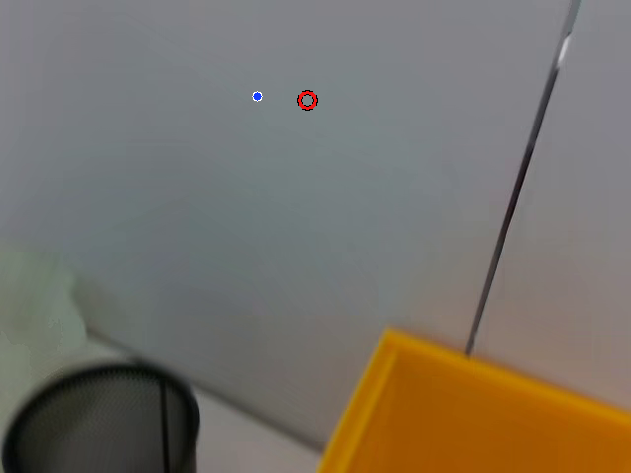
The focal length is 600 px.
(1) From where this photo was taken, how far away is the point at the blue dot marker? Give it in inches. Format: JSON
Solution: {"estimate_in": 11.7}
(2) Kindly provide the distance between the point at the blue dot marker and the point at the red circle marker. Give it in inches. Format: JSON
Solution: {"estimate_in": 1.1}
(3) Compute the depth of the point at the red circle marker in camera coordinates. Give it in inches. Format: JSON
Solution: {"estimate_in": 11.2}
